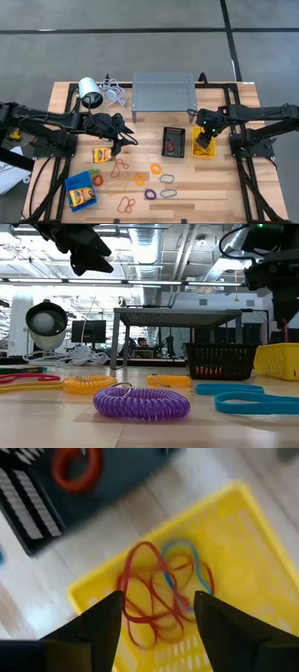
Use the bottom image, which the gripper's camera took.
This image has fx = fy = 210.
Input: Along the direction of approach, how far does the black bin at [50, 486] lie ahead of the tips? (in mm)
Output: 139 mm or so.
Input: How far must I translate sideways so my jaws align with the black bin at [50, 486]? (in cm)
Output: About 10.6 cm left, I think.
